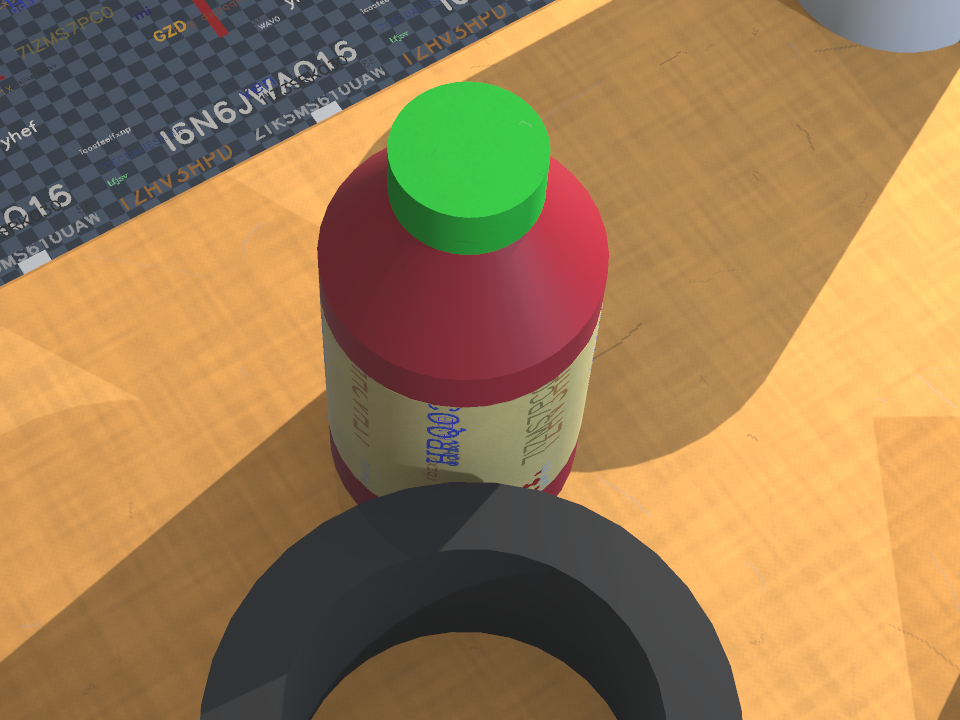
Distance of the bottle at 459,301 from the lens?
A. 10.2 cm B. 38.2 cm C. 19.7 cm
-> B. 38.2 cm
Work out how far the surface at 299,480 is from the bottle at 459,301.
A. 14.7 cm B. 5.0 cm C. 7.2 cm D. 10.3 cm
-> D. 10.3 cm
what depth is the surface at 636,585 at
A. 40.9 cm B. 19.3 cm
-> A. 40.9 cm
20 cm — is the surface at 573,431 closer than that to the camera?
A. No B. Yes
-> A. No
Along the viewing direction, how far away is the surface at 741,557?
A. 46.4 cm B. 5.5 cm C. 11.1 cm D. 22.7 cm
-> A. 46.4 cm
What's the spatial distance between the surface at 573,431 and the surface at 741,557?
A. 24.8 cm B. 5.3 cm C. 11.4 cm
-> B. 5.3 cm
